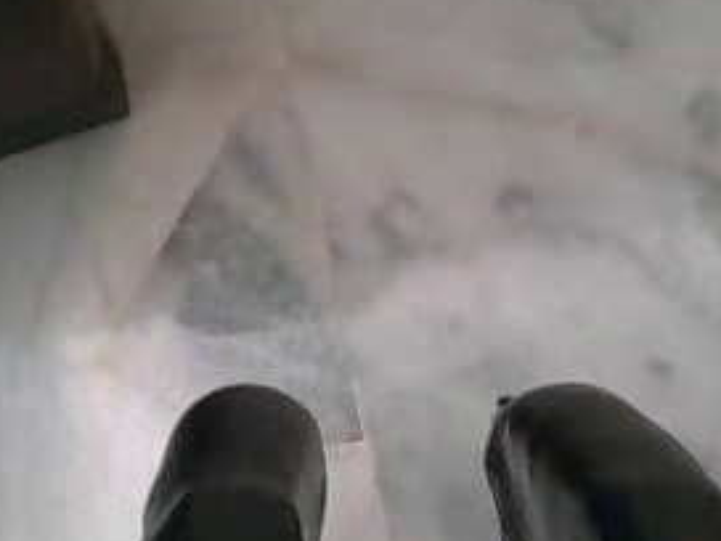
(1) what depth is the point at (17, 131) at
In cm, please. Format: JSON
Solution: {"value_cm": 69}
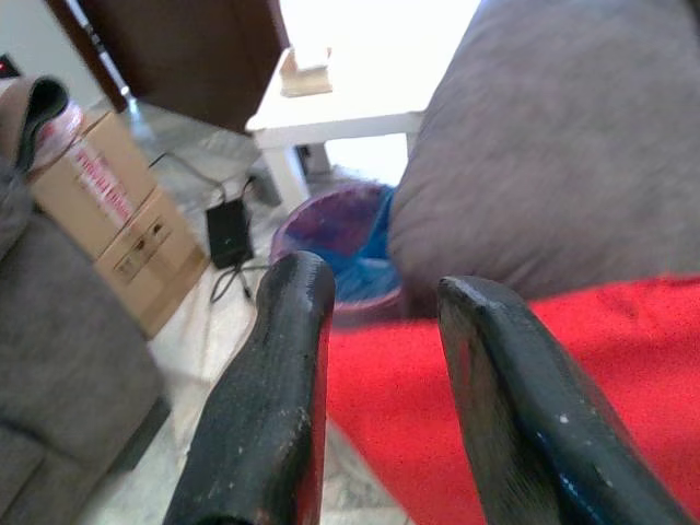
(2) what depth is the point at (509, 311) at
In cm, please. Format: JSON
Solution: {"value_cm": 8}
